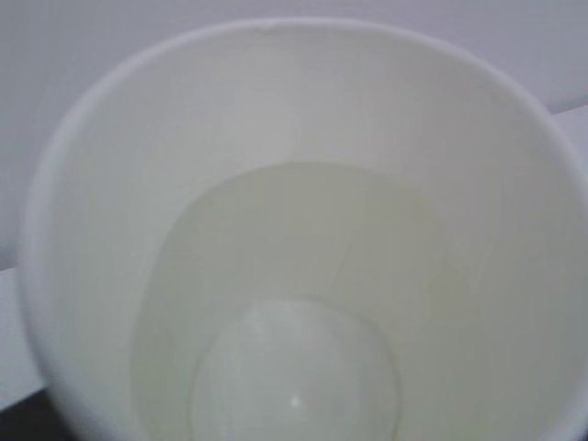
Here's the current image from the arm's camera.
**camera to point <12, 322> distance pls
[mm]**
312 millimetres.

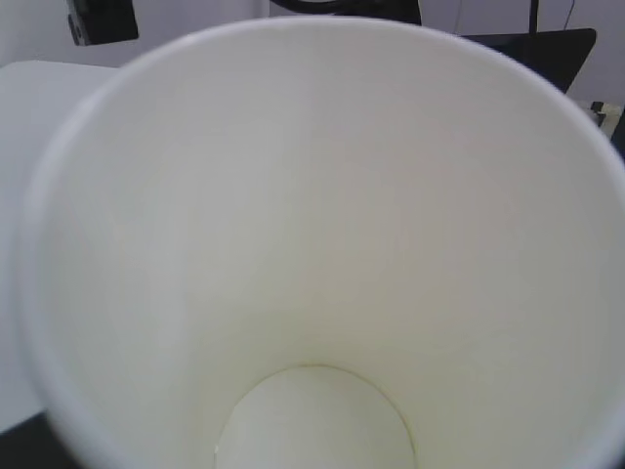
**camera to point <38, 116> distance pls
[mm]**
513 millimetres.

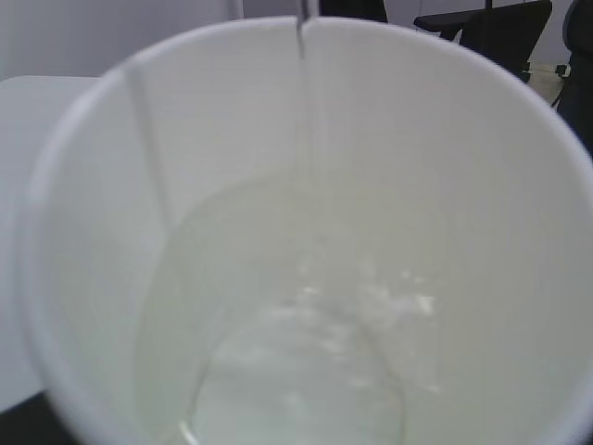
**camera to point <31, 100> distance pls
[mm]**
618 millimetres.

